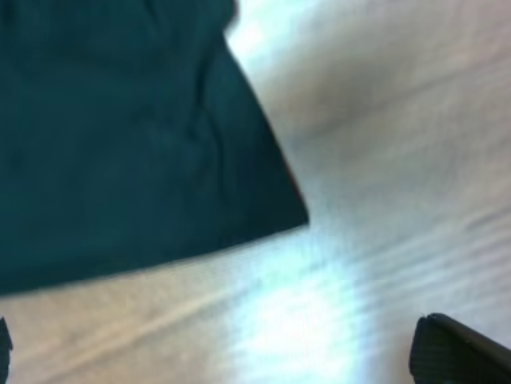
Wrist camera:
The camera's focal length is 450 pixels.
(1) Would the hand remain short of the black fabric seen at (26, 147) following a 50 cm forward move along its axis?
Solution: No.
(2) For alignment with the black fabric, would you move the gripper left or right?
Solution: Left.
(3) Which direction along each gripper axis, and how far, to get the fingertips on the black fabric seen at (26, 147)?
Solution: Left 13.0 cm, down 4.1 cm and forward 21.8 cm.
